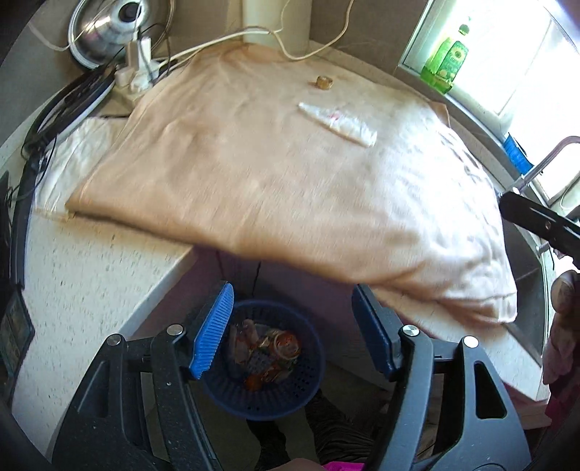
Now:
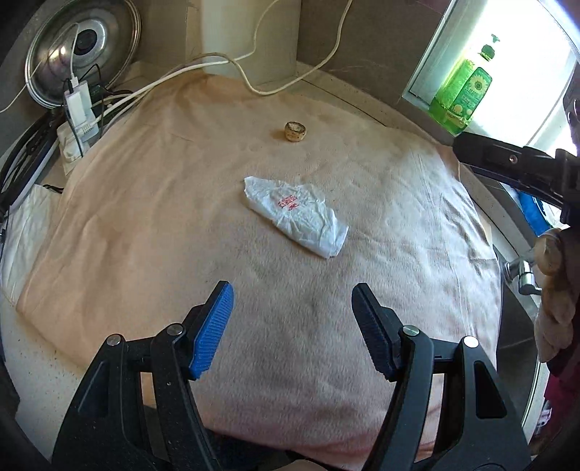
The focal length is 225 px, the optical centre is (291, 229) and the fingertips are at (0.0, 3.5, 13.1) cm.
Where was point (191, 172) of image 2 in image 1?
[256, 98]
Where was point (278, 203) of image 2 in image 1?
[327, 116]
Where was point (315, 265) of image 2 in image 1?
[360, 149]
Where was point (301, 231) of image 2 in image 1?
[347, 130]
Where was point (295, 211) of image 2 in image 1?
[340, 120]
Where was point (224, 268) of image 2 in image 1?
[300, 145]
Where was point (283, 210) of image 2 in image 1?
[331, 119]
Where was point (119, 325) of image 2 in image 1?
[214, 181]
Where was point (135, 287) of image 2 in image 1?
[229, 156]
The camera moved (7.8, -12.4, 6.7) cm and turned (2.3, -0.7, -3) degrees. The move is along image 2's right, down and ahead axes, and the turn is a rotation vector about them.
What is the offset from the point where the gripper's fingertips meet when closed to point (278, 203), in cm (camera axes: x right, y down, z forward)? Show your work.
Match in image 1: (327, 116)
Lens distortion: too large to triangulate
Estimated depth: about 23.6 cm
Right of the camera = (x - centre x) * depth / focal length = (278 - 291) * 23.6 / 225 = -1.4 cm
Down from the camera = (y - centre y) * depth / focal length = (203 - 229) * 23.6 / 225 = -2.7 cm
From the fingertips = (right, down, depth) - fingertips = (-1.4, -2.7, 23.6) - (0.0, 3.5, 13.1) = (-1.4, -6.2, 10.5) cm
Would closing now pinch that exact spot? no
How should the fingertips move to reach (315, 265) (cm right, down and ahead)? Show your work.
Match in image 1: (360, 149)
Lens distortion: too large to triangulate
Estimated depth: about 20.9 cm
Right of the camera = (x - centre x) * depth / focal length = (315 - 291) * 20.9 / 225 = 2.2 cm
Down from the camera = (y - centre y) * depth / focal length = (265 - 229) * 20.9 / 225 = 3.3 cm
From the fingertips = (right, down, depth) - fingertips = (2.2, 3.3, 20.9) - (0.0, 3.5, 13.1) = (2.2, -0.2, 7.8) cm
Would closing now pinch that exact spot? no
